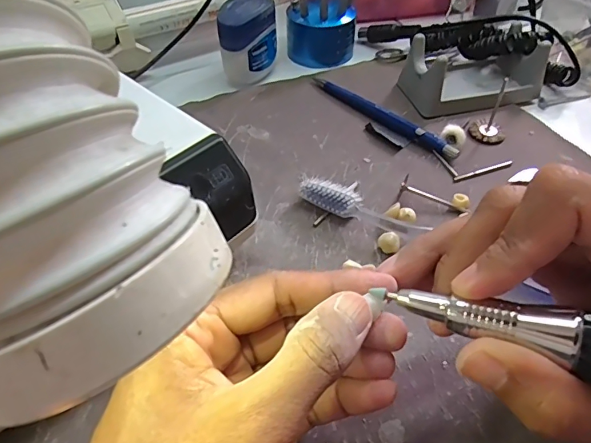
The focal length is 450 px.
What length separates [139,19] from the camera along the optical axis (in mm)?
351

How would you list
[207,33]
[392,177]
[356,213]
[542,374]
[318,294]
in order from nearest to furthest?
[542,374], [318,294], [356,213], [392,177], [207,33]

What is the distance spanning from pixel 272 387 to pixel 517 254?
8.0 cm

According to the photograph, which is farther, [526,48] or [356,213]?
[526,48]

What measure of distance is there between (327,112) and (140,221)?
270 mm

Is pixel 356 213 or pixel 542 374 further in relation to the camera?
pixel 356 213

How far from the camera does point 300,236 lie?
0.256m

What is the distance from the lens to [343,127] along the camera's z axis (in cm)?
32.5

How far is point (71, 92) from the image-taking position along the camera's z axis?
8.3 cm

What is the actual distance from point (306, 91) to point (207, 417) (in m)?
0.284

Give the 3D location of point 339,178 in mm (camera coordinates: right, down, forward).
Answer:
(28, -28, 290)

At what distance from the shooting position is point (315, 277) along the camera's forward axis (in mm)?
163

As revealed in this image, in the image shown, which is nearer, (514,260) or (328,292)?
(514,260)

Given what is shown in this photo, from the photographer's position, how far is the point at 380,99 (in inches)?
13.76

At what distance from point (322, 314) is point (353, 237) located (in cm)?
11.5

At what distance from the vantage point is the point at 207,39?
1.222ft

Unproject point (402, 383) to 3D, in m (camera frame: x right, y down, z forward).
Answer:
(0.047, 0.072, 0.200)

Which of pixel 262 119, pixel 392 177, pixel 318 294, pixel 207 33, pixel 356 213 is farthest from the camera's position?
pixel 207 33

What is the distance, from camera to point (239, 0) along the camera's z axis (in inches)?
13.48

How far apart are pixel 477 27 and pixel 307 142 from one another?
0.180 meters

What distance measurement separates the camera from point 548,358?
0.129m

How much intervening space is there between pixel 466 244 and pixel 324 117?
20.3 cm

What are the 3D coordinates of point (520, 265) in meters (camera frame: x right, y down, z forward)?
(0.066, 0.013, 0.131)
